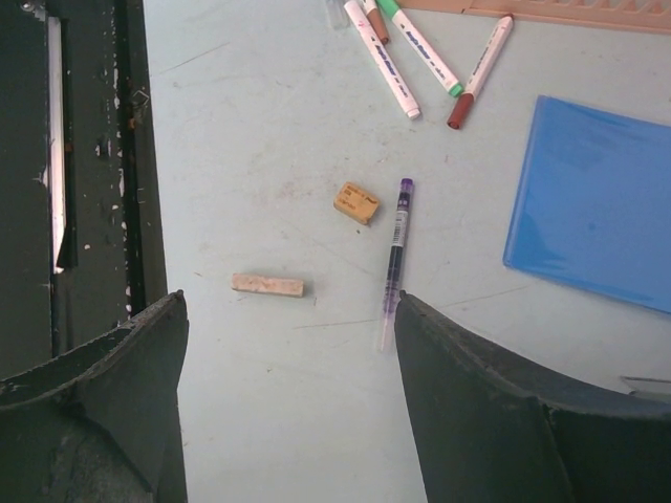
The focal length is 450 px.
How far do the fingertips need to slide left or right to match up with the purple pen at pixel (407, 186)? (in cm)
right: 9.3
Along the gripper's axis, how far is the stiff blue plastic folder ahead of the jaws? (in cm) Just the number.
16.9
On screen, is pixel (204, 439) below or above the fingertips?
below
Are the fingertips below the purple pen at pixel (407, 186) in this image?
yes
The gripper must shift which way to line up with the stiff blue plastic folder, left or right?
right
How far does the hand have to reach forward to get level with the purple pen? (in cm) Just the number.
19.3
